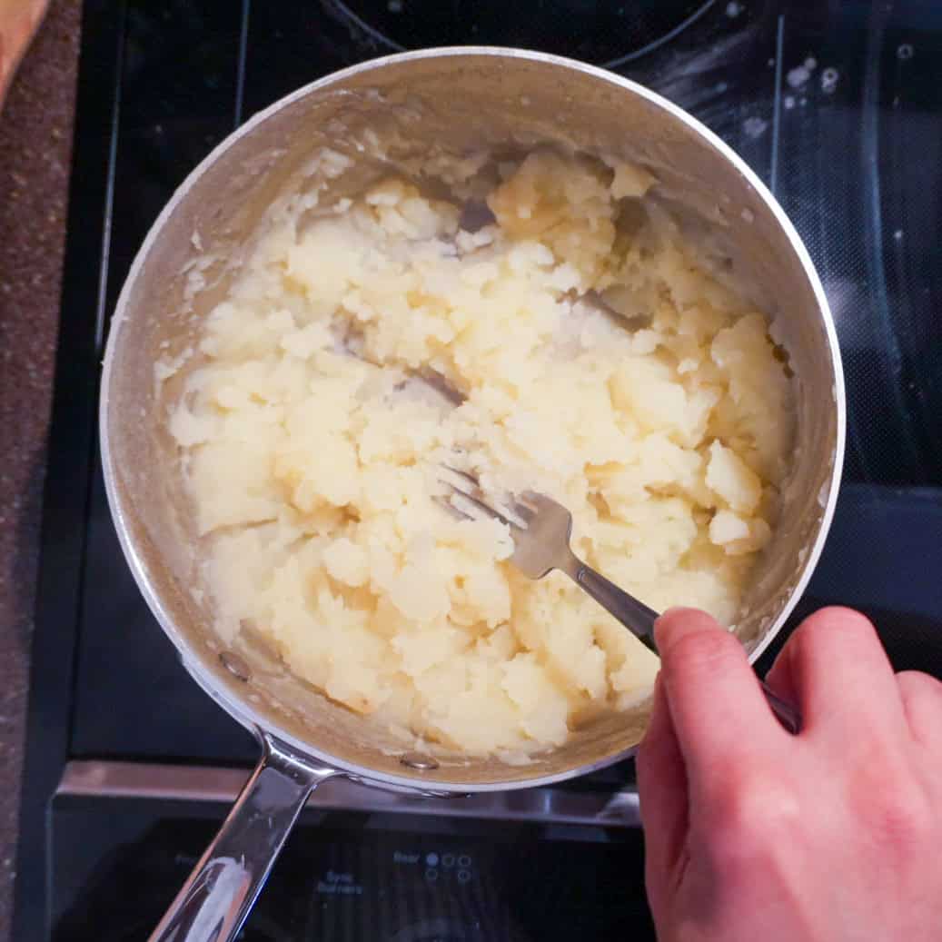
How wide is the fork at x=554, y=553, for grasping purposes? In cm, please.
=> 2.0 centimeters
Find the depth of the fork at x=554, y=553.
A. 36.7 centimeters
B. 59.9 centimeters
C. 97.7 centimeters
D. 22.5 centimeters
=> A
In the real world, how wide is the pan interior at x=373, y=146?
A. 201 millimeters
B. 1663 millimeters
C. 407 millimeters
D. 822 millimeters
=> A
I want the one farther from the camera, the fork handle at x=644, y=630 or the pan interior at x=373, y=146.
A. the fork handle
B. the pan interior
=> B
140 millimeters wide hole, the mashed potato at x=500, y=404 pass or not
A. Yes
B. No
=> B
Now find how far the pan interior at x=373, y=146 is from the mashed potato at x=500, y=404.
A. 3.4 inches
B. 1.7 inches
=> A
